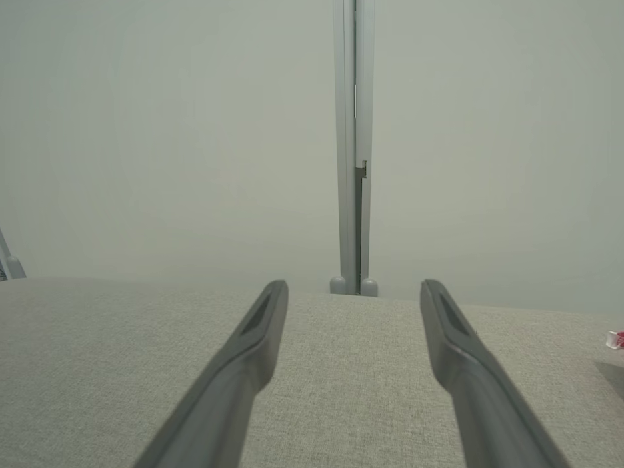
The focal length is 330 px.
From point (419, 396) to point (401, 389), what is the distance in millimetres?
15

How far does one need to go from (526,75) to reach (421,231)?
327 mm

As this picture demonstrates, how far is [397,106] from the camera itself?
615 mm

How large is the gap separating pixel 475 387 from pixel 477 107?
0.630 m

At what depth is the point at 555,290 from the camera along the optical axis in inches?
24.41

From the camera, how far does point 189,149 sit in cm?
75.3

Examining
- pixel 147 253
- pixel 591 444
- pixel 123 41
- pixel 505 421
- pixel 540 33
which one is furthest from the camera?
pixel 147 253

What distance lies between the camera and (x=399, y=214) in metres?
0.670

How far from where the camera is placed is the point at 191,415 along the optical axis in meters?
0.061

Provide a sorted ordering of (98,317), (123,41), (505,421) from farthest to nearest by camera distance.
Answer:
1. (123,41)
2. (98,317)
3. (505,421)

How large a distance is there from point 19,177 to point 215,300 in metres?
0.804

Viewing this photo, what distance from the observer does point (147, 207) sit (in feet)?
2.716

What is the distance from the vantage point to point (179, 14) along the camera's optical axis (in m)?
0.675

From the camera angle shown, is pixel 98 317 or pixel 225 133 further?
pixel 225 133

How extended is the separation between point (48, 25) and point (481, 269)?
1.042 metres

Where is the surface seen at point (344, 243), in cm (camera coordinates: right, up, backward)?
(7.3, -2.0, -72.5)

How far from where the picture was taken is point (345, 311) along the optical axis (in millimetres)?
386

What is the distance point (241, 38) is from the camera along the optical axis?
0.658 meters

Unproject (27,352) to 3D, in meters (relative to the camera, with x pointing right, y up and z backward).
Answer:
(-0.276, -0.115, -0.332)

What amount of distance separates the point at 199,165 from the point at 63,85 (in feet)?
1.144

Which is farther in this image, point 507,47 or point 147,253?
point 147,253

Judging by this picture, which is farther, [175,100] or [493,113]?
[175,100]

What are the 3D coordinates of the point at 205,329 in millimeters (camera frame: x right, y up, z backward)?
(-112, -101, -354)
